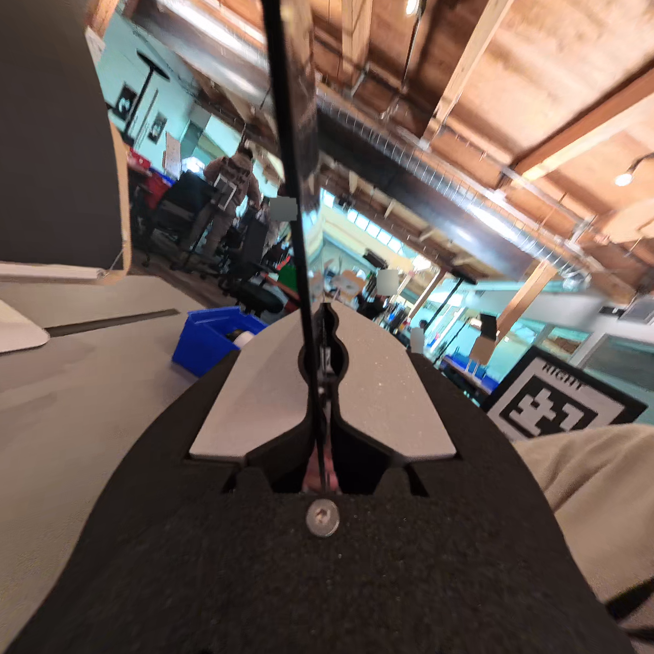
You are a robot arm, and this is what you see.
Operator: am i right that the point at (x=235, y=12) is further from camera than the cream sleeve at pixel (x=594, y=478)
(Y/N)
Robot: Y.
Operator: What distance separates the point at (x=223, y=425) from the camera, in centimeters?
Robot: Maybe 6.9 cm.
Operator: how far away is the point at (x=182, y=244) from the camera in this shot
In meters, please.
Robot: The point at (x=182, y=244) sits about 3.542 m away.
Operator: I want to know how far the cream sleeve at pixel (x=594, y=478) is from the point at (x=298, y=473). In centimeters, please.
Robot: Roughly 44.0 cm in a straight line.
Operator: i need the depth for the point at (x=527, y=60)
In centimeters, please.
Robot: Approximately 245.0 cm.
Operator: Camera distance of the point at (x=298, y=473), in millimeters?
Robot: It's roughly 226 mm from the lens.
